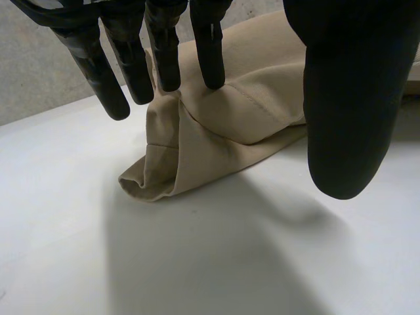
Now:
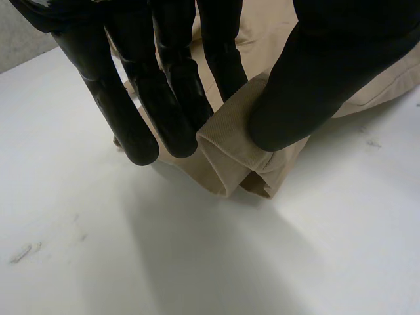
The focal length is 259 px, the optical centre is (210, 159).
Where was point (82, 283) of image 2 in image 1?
out of view
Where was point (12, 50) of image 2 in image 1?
[67, 89]
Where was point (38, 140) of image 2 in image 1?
[37, 170]
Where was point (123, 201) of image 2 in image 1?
[85, 280]
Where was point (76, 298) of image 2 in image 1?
out of view
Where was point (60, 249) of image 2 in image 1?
out of view
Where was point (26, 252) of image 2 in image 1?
out of view
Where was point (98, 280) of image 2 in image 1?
out of view
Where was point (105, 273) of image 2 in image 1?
out of view
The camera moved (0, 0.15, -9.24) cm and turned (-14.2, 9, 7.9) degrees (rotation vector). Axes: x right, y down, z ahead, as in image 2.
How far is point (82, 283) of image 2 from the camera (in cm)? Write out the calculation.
In image 1: out of view, so can't triangulate
Depth by eye ≈ 17.5 cm
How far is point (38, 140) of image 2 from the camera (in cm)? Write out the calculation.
In image 1: (37, 170)
Lens distortion: small
Corrected for the turn = (37, 170) rotated by (14.2, -9, -7.9) degrees = (-32, 133)
Shift in x = -32 - 38 = -70 px
Pixels from centre = -32 - 210 = -242 px
Depth = (focal length × move right - pixels from centre × move ahead) / shift = (259 × 0 - (-242) × (-9.24)) / (-70) = (0 - 2236.08) / (-70) = -2236.08 / (-70) = 31.9 cm
